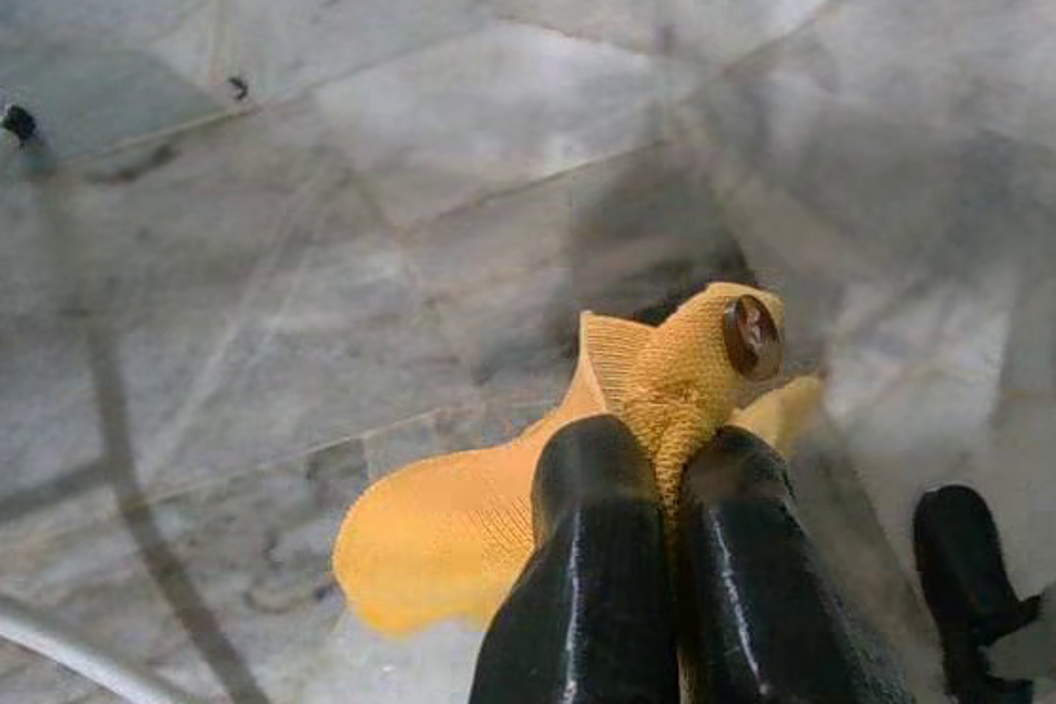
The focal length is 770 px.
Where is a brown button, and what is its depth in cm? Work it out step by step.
Location: (747, 325)
Opposite edges: (741, 297), (762, 380)
Size in the image = sqrt((762 - 741)**2 + (380 - 297)**2) = 86 px
True size ~ 1.1 cm
Distance = focal length * true size / size in the image = 770 * 1.1 / 86 = 9.8 cm
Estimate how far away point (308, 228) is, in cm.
67.8
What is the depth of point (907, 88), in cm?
69.6
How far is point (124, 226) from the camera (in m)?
0.67
